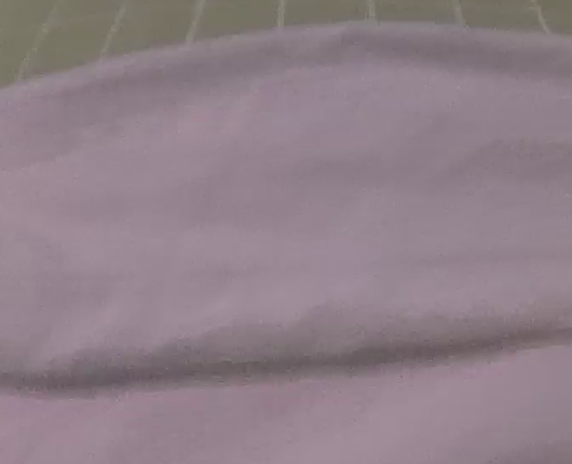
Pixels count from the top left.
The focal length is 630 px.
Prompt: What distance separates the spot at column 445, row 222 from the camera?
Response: Approx. 0.181 meters

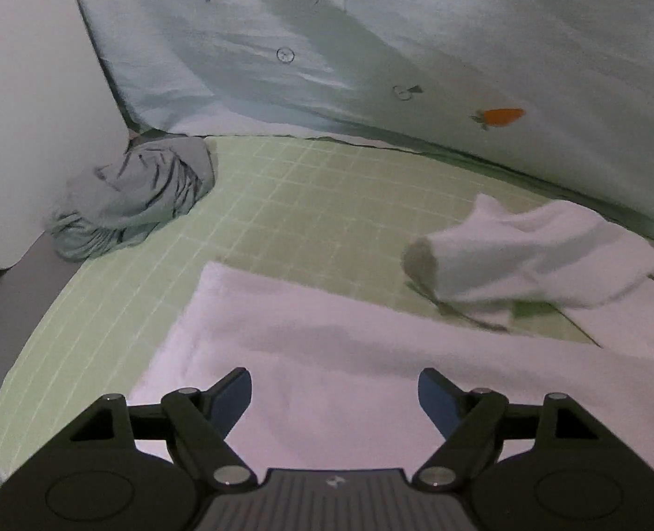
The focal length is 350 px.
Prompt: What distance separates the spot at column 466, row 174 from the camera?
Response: Approx. 0.466 meters

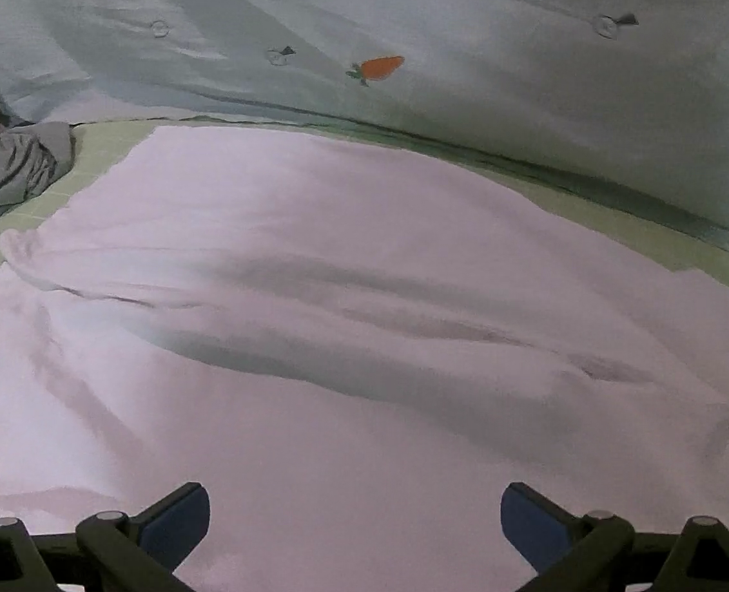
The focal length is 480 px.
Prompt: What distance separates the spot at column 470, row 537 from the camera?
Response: Approx. 0.242 meters

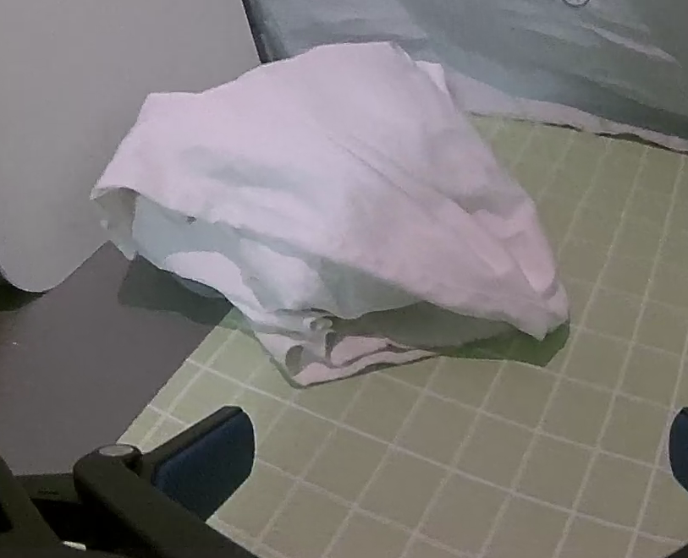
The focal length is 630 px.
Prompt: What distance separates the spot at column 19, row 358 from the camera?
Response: Approx. 0.507 meters

